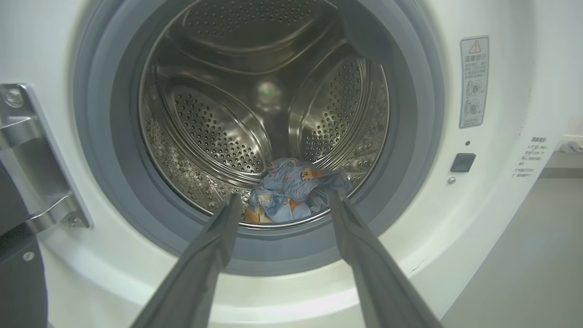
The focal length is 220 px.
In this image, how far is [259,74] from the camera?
1.574 ft

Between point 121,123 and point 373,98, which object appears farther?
point 373,98

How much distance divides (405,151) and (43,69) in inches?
12.60

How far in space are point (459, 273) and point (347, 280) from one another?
0.526ft

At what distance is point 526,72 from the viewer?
180 millimetres

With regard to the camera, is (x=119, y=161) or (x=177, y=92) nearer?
(x=119, y=161)

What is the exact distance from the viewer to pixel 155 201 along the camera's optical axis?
9.60 inches

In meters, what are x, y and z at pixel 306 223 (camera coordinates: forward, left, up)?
(0.352, -0.026, -0.105)

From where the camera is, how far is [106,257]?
0.231 metres

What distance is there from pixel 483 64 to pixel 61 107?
0.348m

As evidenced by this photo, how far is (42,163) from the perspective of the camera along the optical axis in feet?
0.576

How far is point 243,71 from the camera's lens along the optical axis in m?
0.475

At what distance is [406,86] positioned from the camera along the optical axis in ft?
0.669

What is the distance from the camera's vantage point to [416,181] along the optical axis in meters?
0.236

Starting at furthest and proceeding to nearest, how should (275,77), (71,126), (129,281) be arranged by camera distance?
(275,77)
(129,281)
(71,126)

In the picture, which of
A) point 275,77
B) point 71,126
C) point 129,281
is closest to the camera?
point 71,126

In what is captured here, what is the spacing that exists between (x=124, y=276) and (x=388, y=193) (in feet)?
1.029

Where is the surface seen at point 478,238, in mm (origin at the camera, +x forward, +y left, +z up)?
(270, -236, -101)

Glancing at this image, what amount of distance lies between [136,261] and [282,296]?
0.184 metres

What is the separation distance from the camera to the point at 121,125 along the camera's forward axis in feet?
0.632

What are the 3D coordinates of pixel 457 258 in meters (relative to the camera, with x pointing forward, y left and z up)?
(0.284, -0.220, -0.132)

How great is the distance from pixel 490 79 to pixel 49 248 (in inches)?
17.50

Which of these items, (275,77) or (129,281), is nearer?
(129,281)
